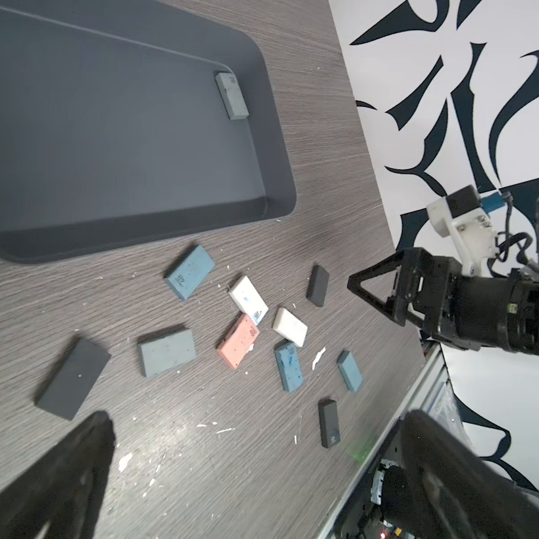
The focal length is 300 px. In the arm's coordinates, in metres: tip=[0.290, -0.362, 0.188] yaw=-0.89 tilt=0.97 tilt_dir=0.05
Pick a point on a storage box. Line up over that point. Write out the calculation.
Storage box: at (111, 234)
Where the gripper would land: (100, 380)
Error right in the image ≈ -0.006 m (as if seen from straight overhead; perspective puts the point's pixel right of the landing spot)
Error up in the image ≈ 0.104 m
Image right, in the arm's axes = (cos(yaw), sin(yaw)) = (cos(-0.89), sin(-0.89)) = (0.629, -0.777)
Image up, in the arm's axes = (-sin(yaw), cos(yaw)) = (0.777, 0.629)
Move = error right × image right + error up × image up = -0.006 × (0.629, -0.777) + 0.104 × (0.777, 0.629) = (0.077, 0.070) m
New position = tip + move = (0.290, -0.362) + (0.077, 0.070) = (0.367, -0.292) m
Length of the move = √(0.077² + 0.070²) = 0.104 m
Already lined up (within 0.02 m)? 0.104 ≥ 0.02, so no
